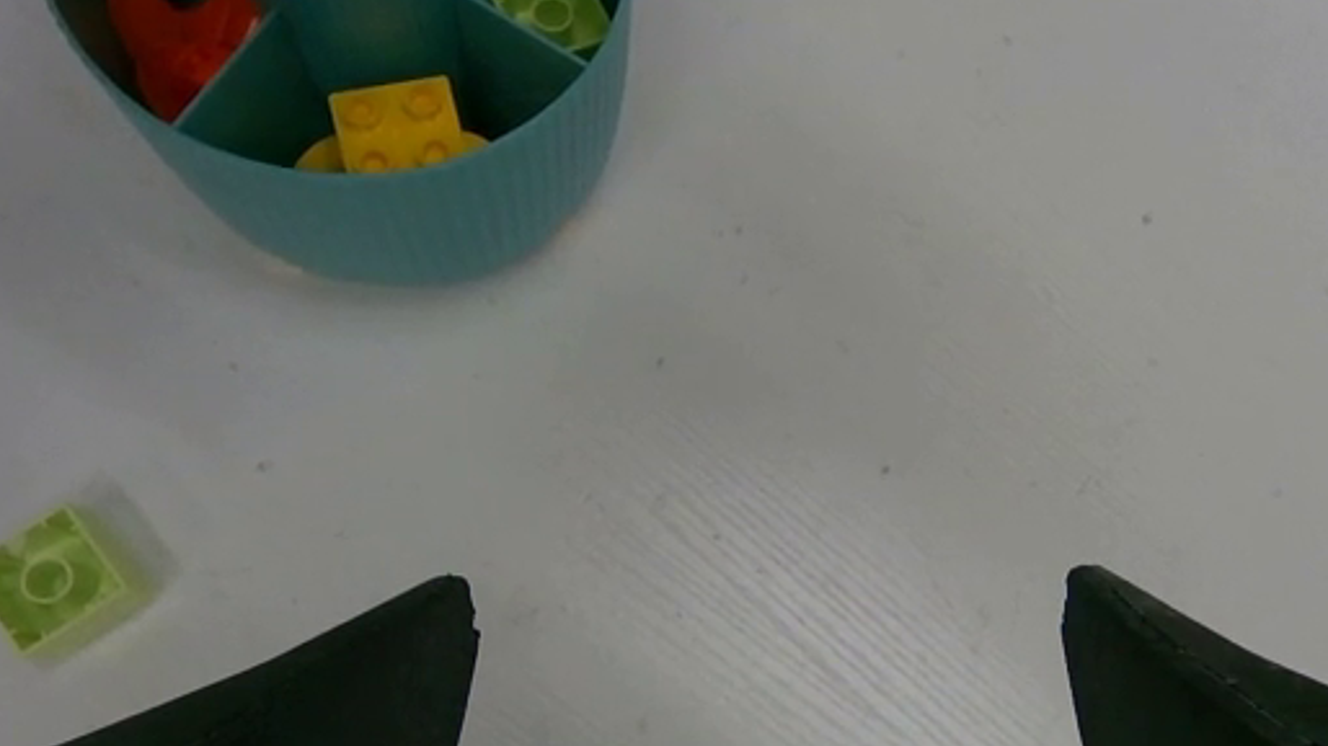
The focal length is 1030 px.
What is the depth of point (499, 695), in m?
0.32
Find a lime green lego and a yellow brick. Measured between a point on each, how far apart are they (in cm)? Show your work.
Lime green lego: at (50, 584), depth ≈ 28.4 cm
Yellow brick: at (399, 122), depth ≈ 27.3 cm
Offset in the image plane ≈ 16.3 cm
Depth offset = 28.4 − 27.3 = 1.1 cm
Distance = √(offset in the image plane² + depth offset²) = √(16.3² + 1.1²) = 16.3 cm
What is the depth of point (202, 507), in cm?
31.6
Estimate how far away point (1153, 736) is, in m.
0.11
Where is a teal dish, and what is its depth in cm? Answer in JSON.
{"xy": [399, 11], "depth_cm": 26.0}
